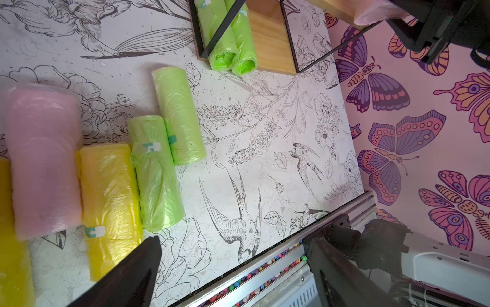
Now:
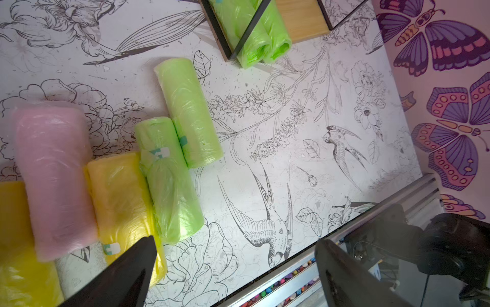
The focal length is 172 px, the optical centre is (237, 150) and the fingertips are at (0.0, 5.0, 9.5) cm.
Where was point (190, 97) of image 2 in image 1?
[183, 102]
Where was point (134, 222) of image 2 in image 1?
[121, 207]
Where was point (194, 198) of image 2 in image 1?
[177, 192]
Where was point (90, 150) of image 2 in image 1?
[81, 137]
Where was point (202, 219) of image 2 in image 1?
[183, 212]
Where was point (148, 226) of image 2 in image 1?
[134, 213]
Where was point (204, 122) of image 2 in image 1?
[193, 125]
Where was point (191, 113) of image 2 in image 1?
[182, 115]
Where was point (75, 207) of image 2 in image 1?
[63, 188]
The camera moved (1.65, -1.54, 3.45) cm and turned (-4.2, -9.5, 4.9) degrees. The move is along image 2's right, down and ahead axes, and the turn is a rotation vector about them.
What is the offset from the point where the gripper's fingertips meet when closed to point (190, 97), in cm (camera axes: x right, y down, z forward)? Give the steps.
Match in image 1: (183, 102)
Lens distortion: small
Corrected for the turn = (183, 102) rotated by (4.2, 9.5, -4.9) degrees = (208, 94)
Disparity in x = 208 − 190 = 18 px
Pixels from centre = 208 − 237 = -29 px
Depth = (focal length × move right − pixels from centre × move ahead) / disparity = (172 × 1.65 − (-29) × 3.45) / 18 = (283.8 − (-100.05)) / 18 = 383.85 / 18 = 21.3 cm
Right of the camera ≈ -5.7 cm
Down from the camera ≈ -6.1 cm
Offset = (right, down, depth) − fingertips = (-5.7, -6.1, 21.3) − (0.0, 5.0, 9.5) = (-5.7, -11.1, 11.8) cm
If I closed now, would that point be between the fingertips? no
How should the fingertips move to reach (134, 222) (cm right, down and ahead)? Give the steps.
Match in image 1: (121, 207)
Lens distortion: small
Corrected for the turn = (121, 207) rotated by (4.2, 9.5, -4.9) degrees = (165, 197)
Disparity in x = 165 − 134 = 31 px
Pixels from centre = 165 − 237 = -72 px
Depth = (focal length × move right − pixels from centre × move ahead) / disparity = (172 × 1.65 − (-72) × 3.45) / 31 = (283.8 − (-248.4)) / 31 = 532.2 / 31 = 17.2 cm
Right of the camera ≈ -10.3 cm
Down from the camera ≈ 6.7 cm
Offset = (right, down, depth) − fingertips = (-10.3, 6.7, 17.2) − (0.0, 5.0, 9.5) = (-10.3, 1.7, 7.7) cm
If I closed now, would that point be between the fingertips? no
